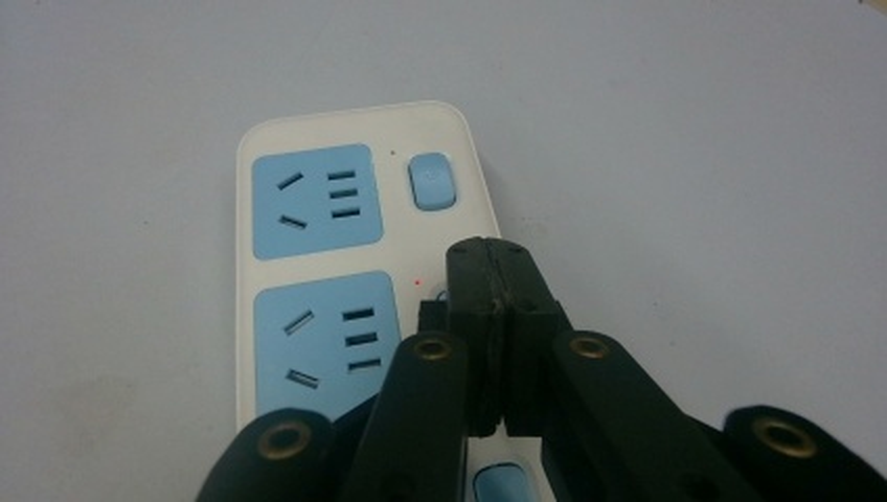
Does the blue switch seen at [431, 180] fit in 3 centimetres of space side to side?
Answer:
Yes.
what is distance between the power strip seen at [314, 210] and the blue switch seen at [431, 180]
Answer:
3.3 centimetres.
